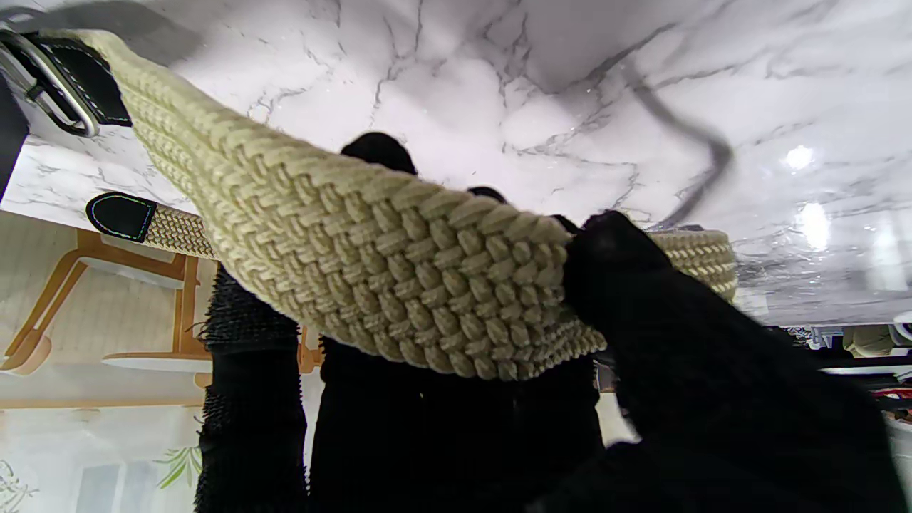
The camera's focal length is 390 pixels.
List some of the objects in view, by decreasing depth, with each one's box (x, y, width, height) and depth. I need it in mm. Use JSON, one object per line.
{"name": "wooden chair", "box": [102, 255, 110, 118], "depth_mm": 563}
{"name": "green plant", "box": [155, 447, 47, 42], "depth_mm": 528}
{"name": "wooden chair", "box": [0, 229, 198, 146], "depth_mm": 427}

